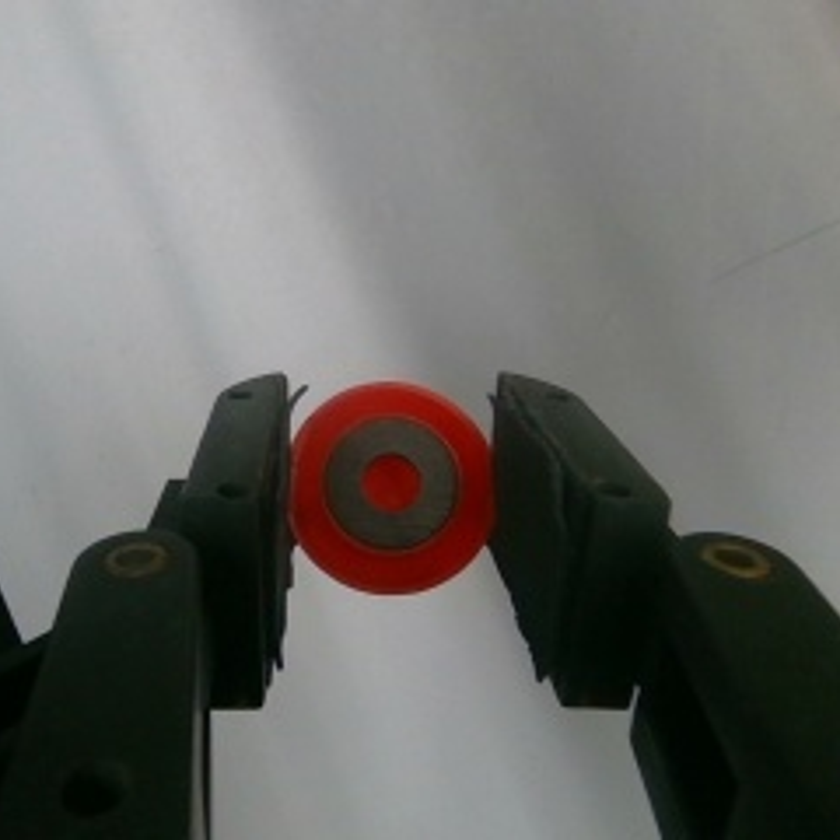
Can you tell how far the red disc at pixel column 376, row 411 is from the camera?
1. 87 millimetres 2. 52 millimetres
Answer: 1
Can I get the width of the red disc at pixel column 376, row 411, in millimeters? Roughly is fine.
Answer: 22 millimetres.
